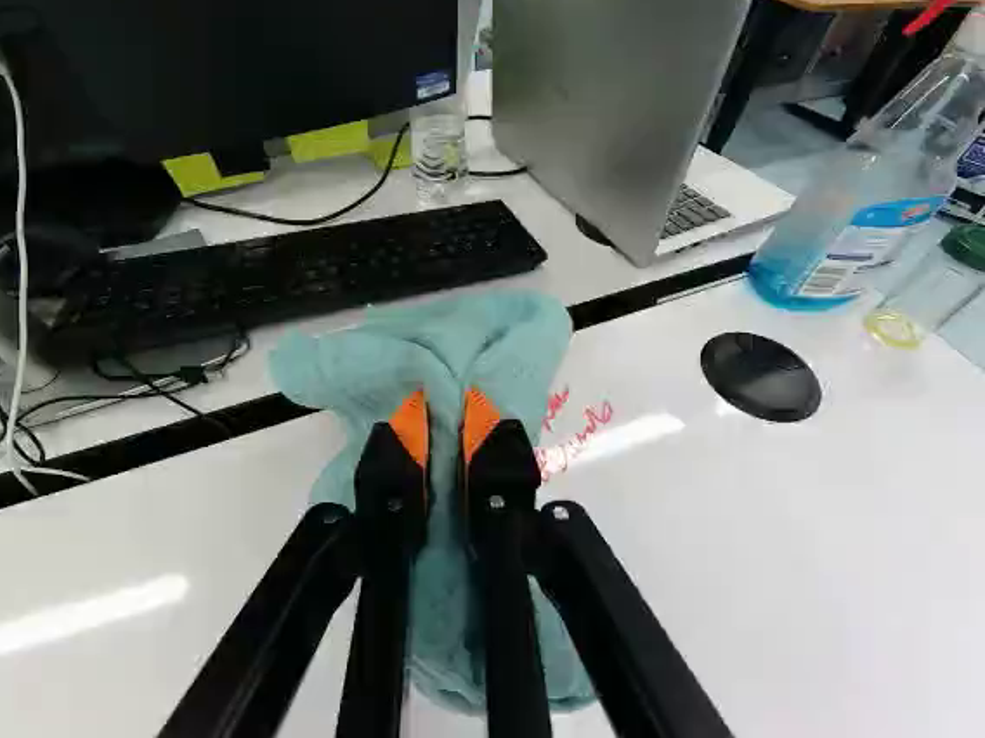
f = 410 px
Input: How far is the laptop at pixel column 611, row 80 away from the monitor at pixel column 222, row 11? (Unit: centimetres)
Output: around 30 centimetres
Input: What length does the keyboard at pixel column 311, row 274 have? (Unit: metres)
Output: around 0.42 metres
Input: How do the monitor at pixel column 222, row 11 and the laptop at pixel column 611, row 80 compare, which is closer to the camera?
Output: the monitor
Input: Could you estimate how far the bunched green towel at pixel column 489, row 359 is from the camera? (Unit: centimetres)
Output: around 18 centimetres
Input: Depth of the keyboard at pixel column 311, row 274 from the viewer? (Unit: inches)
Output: around 15 inches
